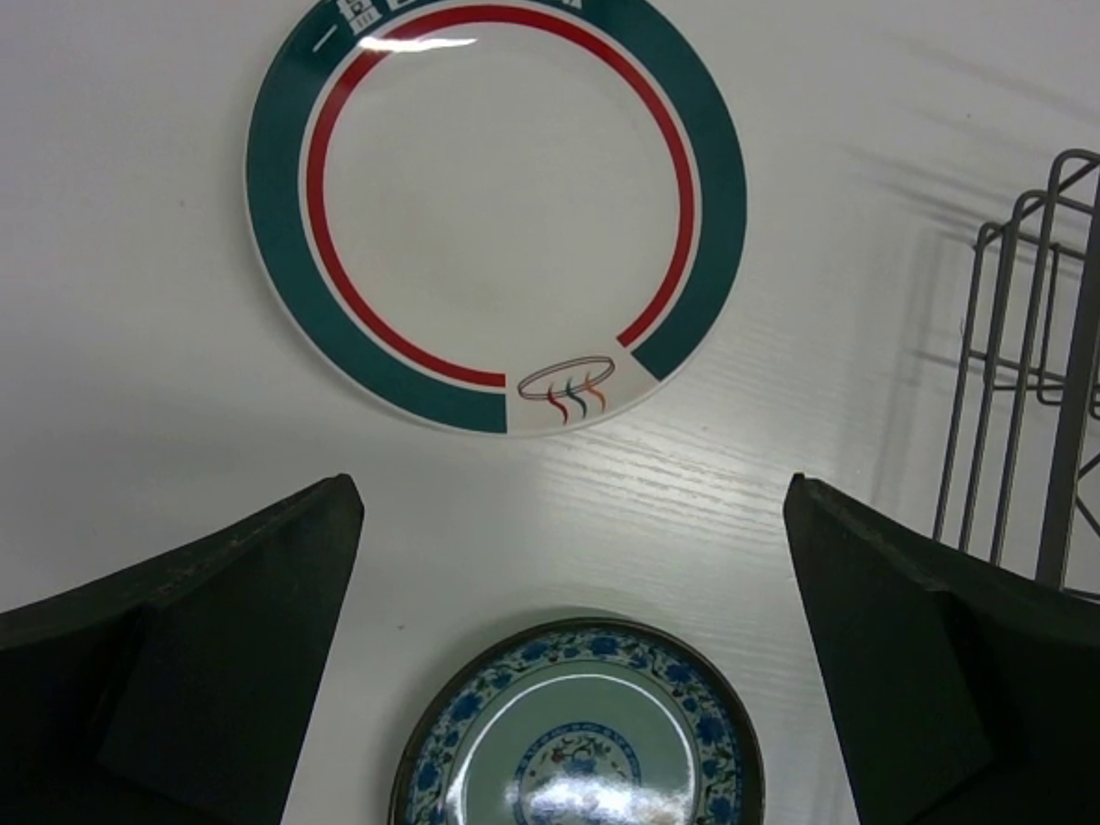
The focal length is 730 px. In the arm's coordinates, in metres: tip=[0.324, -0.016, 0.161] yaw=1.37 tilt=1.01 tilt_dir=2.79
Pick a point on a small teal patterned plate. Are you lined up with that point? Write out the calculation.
Small teal patterned plate: at (576, 746)
Going straight down, the gripper lands at: (498, 493)
Offset right in the picture ≈ 0.032 m
Offset up in the picture ≈ -0.104 m
Picture right, in the arm's axes = (cos(yaw), sin(yaw)) = (cos(1.37), sin(1.37)) = (0.199, 0.980)
Picture up, in the arm's axes = (-sin(yaw), cos(yaw)) = (-0.980, 0.199)
Move = offset right * picture right + offset up * picture up = 0.032 * (0.199, 0.980) + (-0.104) * (-0.980, 0.199) = (0.108, 0.011) m
New position = tip + move = (0.324, -0.016) + (0.108, 0.011) = (0.432, -0.005) m
Length of the move = sqrt(0.108^2 + 0.011^2) = 0.109 m
Lined up (within 0.02 m)? 0.109 >= 0.02, so no
